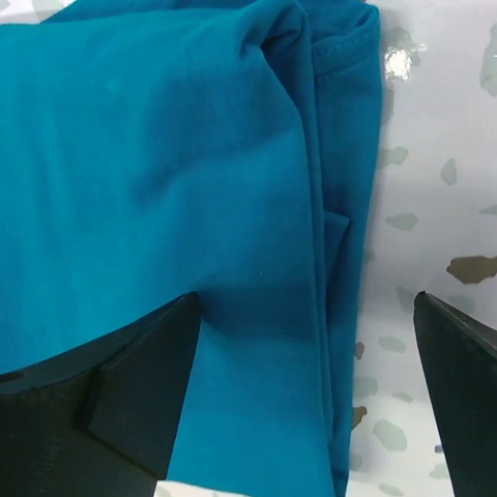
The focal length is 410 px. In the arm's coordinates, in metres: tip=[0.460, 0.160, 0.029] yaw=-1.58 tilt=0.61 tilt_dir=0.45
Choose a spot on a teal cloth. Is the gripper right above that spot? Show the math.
Teal cloth: at (169, 147)
Where the gripper would land: (305, 303)
Gap right in the image ~ -0.043 m
Gap up in the image ~ 0.056 m
Image right, in the arm's axes = (cos(yaw), sin(yaw)) = (cos(-1.58), sin(-1.58)) = (-0.009, -1.000)
Image up, in the arm's axes = (-sin(yaw), cos(yaw)) = (1.000, -0.009)
Move = gap right * image right + gap up * image up = -0.043 * (-0.009, -1.000) + 0.056 * (1.000, -0.009) = (0.056, 0.042) m
Target = tip + move = (0.460, 0.160) + (0.056, 0.042) = (0.516, 0.202) m
Distance to move = sqrt(0.056**2 + 0.042**2) = 0.070 m
Lined up (within 0.02 m)? 0.070 >= 0.02, so no
